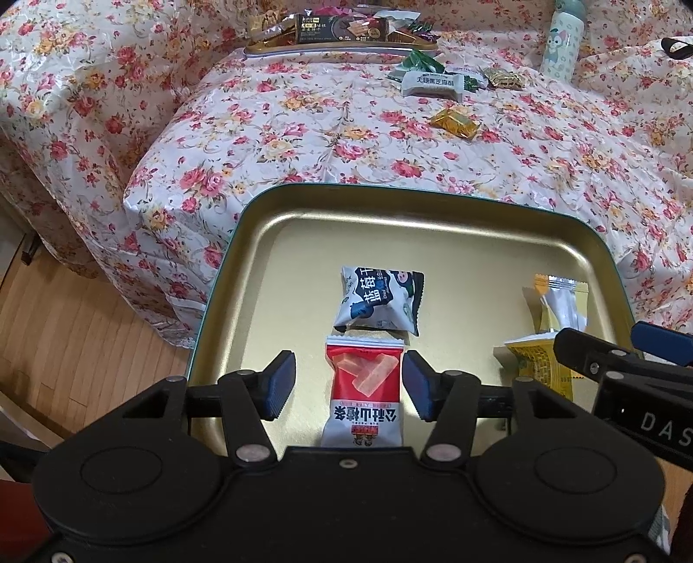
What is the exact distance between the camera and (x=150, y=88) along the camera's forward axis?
317 mm

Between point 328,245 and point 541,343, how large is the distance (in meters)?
0.173

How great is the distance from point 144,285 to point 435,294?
1.270 ft

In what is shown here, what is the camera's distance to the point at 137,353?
778 millimetres

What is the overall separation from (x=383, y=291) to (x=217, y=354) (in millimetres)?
119

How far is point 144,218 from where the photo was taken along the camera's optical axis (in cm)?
27.8

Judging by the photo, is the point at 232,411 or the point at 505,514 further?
the point at 232,411

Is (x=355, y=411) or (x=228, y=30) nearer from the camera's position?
(x=355, y=411)

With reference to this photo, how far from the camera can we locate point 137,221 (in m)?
0.284

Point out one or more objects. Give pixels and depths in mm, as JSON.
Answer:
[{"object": "red-and-white snack packet", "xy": [363, 389], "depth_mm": 189}, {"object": "silver-and-yellow packet", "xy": [561, 303], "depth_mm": 206}, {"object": "yellow snack packet", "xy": [537, 367], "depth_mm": 176}, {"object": "blue-and-white packet", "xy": [378, 300], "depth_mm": 200}, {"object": "gold tray", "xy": [302, 225], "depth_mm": 265}]

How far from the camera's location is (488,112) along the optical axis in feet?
1.106

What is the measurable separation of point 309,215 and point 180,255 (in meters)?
0.145

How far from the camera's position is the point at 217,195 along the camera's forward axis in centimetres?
26.5

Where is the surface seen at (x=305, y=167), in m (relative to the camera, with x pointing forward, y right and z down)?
(0.279, -0.040, -0.105)

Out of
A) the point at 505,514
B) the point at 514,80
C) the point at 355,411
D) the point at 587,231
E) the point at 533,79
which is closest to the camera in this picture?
the point at 505,514

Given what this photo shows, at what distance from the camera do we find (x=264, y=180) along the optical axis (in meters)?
0.273

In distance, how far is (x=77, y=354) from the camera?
768 millimetres

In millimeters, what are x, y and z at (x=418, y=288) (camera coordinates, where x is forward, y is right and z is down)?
(220, 47, 4)
